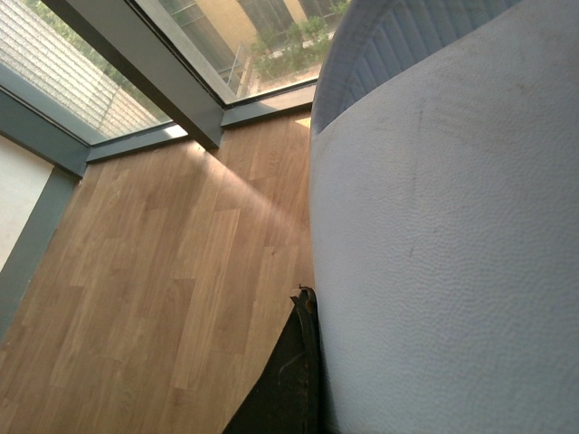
Can you tell me which is farther away, the spot at pixel 293,313 or the spot at pixel 210,138? The spot at pixel 210,138.
the depth at the spot at pixel 354,148? Approximately 7.7 cm.
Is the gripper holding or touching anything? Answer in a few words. Unclear; a large pale surface is very close
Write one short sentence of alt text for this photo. A tilted view of a wooden floor beside tall windows, with a large pale, textured object filling the right side.
Is the spot at 443,235 or is the spot at pixel 219,309 the farther one from the camera? The spot at pixel 219,309.
Between the spot at 443,235 and the spot at pixel 219,309, how far is it? Approximately 91.8 cm.
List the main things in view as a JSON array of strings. ["wood-look floor", "windows", "grey window frames", "large pale textured object", "dark object at the bottom edge", "green plants outside"]
